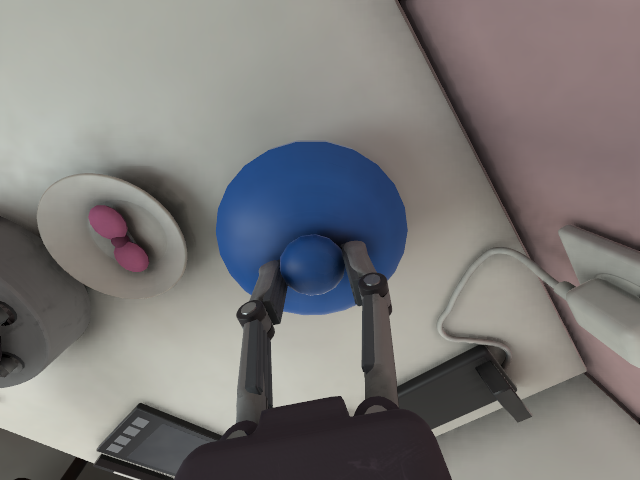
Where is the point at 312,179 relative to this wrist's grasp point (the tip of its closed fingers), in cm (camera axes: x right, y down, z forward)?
(-0.1, -5.1, -0.1)

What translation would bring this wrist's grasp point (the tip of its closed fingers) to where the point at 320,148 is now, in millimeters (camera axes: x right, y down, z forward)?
(3, -69, 3)

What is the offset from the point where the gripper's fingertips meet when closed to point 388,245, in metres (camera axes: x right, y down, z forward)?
(0.043, -0.017, 0.017)

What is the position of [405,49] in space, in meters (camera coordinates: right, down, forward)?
(0.058, -0.129, 0.166)

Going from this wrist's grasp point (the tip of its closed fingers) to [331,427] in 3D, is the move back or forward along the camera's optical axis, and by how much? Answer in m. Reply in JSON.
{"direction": "back", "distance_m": 0.078}

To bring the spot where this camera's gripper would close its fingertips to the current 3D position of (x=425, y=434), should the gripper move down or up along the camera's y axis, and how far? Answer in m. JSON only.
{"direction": "down", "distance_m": 0.016}

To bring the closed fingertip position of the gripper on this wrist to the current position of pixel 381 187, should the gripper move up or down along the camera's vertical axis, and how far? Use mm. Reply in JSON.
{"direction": "up", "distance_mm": 49}

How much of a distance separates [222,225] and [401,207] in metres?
0.11

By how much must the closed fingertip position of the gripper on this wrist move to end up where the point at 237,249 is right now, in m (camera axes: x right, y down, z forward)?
(-0.045, -0.014, 0.015)

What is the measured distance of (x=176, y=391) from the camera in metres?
0.31

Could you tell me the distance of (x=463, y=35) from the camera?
137 mm

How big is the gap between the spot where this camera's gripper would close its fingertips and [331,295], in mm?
35

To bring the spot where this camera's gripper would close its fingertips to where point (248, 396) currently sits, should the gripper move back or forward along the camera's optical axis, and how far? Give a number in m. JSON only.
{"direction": "back", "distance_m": 0.056}

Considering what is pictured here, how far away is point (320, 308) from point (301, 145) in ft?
0.33

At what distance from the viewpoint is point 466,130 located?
0.20 metres

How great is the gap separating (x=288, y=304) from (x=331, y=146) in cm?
10.1

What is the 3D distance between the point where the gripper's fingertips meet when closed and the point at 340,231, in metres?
0.03

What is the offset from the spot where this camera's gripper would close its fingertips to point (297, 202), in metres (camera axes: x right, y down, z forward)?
(-0.009, -0.040, 0.002)

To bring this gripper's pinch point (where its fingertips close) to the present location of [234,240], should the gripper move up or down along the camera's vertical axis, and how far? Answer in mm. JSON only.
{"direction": "up", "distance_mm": 20}

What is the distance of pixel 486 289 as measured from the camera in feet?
0.84
